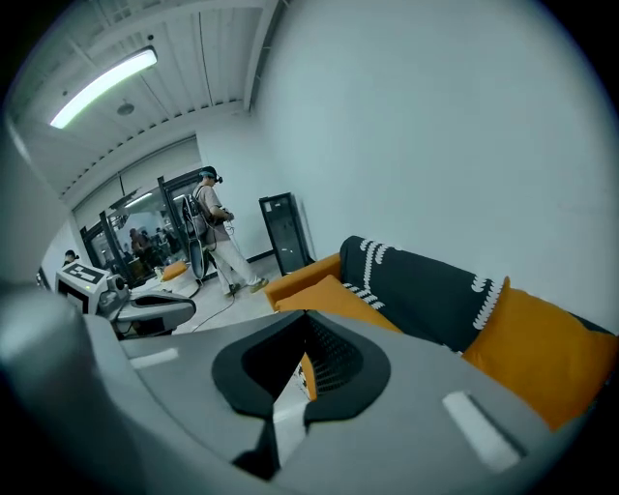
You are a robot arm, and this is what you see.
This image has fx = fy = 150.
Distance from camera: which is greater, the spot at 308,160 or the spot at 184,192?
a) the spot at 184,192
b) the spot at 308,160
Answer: a) the spot at 184,192
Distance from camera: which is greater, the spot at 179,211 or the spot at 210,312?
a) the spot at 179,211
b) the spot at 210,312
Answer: a) the spot at 179,211
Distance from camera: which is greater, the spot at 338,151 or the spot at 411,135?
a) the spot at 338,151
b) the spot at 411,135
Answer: a) the spot at 338,151
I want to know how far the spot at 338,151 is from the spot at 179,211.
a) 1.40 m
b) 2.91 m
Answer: b) 2.91 m
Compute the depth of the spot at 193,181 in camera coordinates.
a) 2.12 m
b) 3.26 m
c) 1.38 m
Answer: a) 2.12 m
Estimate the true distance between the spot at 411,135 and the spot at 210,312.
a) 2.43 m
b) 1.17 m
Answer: a) 2.43 m
